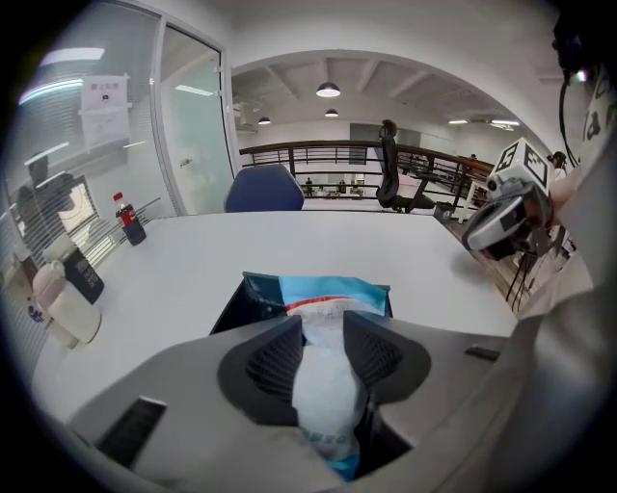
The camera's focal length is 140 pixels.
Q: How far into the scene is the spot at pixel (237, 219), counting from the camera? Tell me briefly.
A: It's roughly 337 mm from the lens.
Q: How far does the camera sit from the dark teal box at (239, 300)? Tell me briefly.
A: Looks like 118 mm.
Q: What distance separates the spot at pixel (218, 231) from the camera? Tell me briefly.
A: About 290 mm.
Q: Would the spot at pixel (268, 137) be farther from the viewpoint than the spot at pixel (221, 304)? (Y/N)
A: Y
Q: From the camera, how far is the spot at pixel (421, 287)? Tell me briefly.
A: The spot at pixel (421, 287) sits about 157 mm away.
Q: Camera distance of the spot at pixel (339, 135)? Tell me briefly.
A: Depth: 3690 mm.
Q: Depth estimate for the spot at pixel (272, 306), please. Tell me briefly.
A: Around 146 mm.
